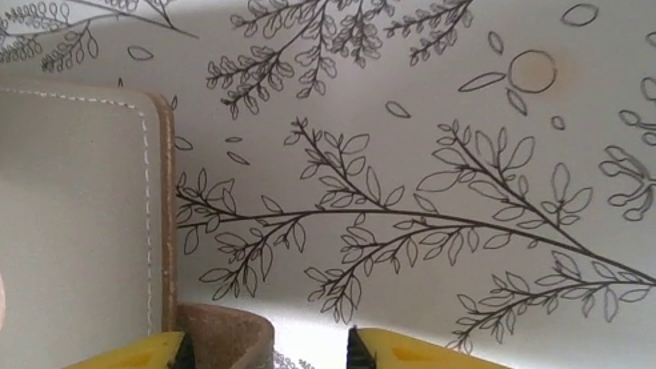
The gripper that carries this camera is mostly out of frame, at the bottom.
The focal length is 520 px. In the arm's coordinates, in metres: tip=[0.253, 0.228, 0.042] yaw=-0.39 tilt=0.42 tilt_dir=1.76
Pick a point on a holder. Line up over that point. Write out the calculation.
Holder: pixel (68, 223)
Going straight down, the gripper lands at: (300, 295)
Gap right in the picture ≈ -0.055 m
Gap up in the picture ≈ 0.017 m
Picture right, in the arm's axes = (cos(yaw), sin(yaw)) = (cos(-0.39), sin(-0.39)) = (0.925, -0.380)
Picture up, in the arm's axes = (-sin(yaw), cos(yaw)) = (0.380, 0.925)
Move = gap right × picture right + gap up × picture up = -0.055 × (0.925, -0.380) + 0.017 × (0.380, 0.925) = (-0.044, 0.037) m
Goal = tip + move = (0.253, 0.228) + (-0.044, 0.037) = (0.209, 0.265) m
Distance to move = √((-0.044)² + 0.037²) = 0.057 m
Lined up before moving (within 0.02 m)? 0.057 ≥ 0.02, so no
